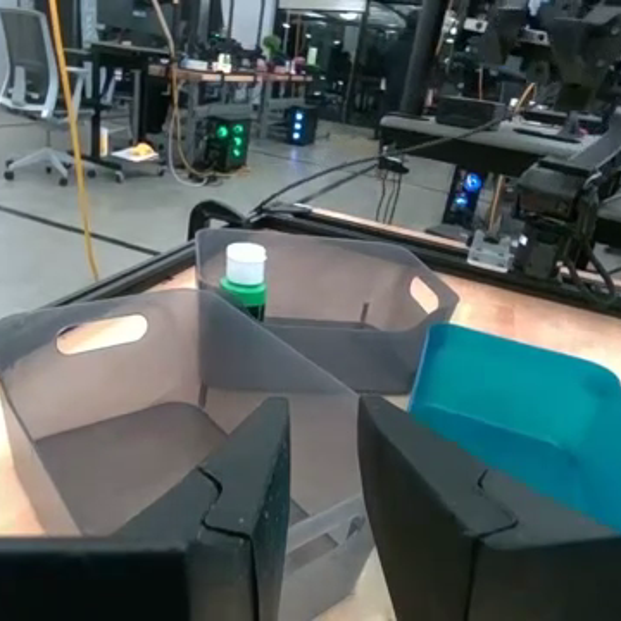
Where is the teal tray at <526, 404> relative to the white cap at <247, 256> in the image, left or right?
Right
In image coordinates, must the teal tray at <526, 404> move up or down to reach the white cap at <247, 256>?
Up
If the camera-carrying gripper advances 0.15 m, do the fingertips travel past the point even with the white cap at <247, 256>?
No
